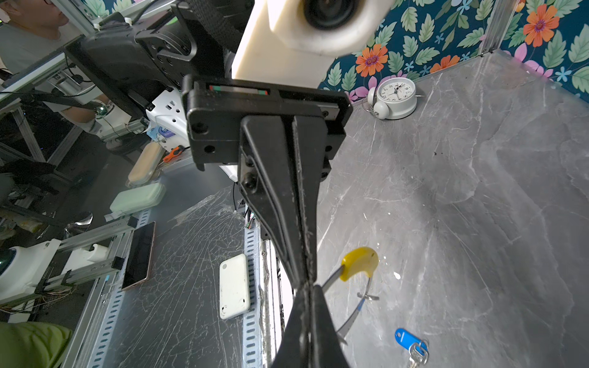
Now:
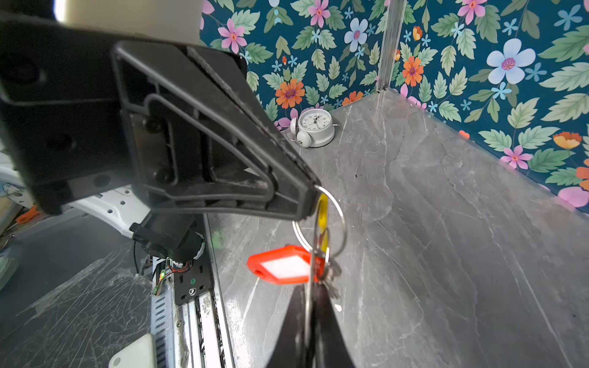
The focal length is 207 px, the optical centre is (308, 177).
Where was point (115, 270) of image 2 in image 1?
[221, 205]
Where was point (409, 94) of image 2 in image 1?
[529, 57]
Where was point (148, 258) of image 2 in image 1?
[241, 201]
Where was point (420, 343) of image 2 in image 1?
[482, 331]
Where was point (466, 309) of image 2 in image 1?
[551, 316]
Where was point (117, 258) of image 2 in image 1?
[222, 196]
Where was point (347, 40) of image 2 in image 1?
out of view
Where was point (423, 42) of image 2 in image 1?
out of view
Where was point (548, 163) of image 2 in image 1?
out of view
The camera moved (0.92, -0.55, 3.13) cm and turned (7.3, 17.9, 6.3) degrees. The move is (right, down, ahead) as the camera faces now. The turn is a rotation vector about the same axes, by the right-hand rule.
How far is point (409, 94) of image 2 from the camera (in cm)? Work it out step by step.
Match in image 1: (529, 57)
Lens distortion: small, but non-square pixels can throw off triangulation
Estimated depth ≈ 74.1 cm
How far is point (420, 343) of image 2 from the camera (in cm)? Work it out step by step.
Match in image 1: (482, 331)
Lens distortion: small, but non-square pixels can throw off triangulation
Estimated depth ≈ 32.8 cm
